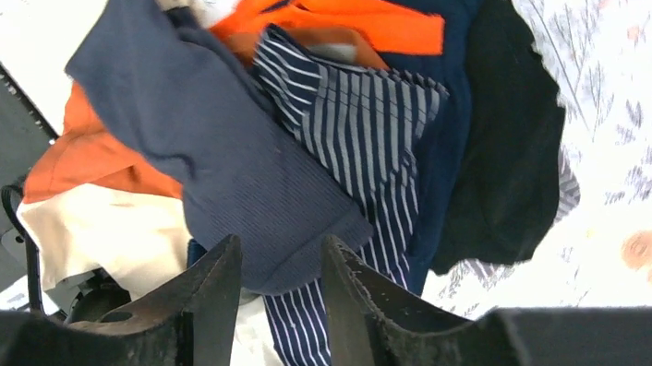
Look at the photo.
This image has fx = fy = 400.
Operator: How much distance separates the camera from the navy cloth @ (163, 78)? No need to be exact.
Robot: 21 centimetres.
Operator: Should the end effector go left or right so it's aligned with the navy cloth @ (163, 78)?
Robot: Left.
